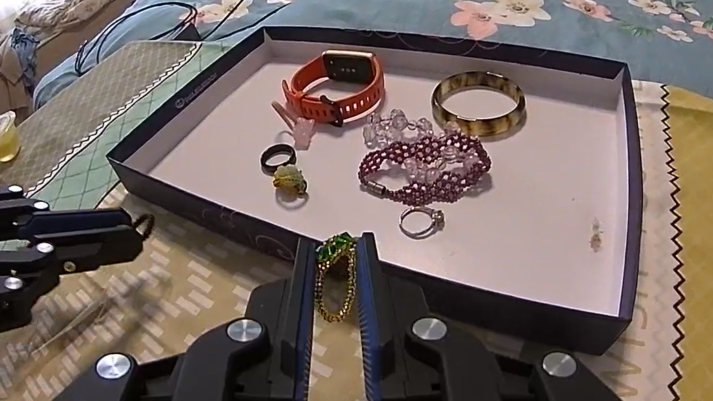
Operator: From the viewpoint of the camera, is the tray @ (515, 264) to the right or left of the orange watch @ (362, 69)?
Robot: right
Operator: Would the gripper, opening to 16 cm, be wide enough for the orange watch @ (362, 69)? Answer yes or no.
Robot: Yes.
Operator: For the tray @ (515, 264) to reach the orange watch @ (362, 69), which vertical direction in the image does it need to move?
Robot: up
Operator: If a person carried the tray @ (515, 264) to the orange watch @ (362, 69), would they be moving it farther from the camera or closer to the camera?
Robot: farther
